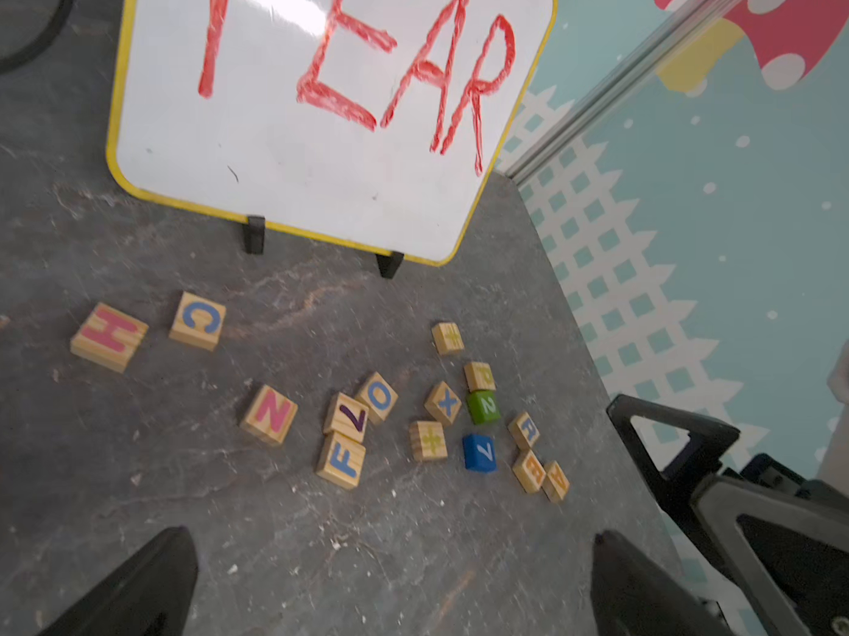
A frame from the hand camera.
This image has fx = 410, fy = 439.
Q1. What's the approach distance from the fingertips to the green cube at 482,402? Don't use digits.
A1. Twenty-nine centimetres

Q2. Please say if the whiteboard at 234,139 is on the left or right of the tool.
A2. Left

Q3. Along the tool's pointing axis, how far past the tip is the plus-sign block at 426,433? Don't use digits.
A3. Twenty-three centimetres

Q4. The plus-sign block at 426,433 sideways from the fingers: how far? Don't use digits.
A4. Three centimetres right

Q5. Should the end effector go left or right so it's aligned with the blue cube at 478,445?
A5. Right

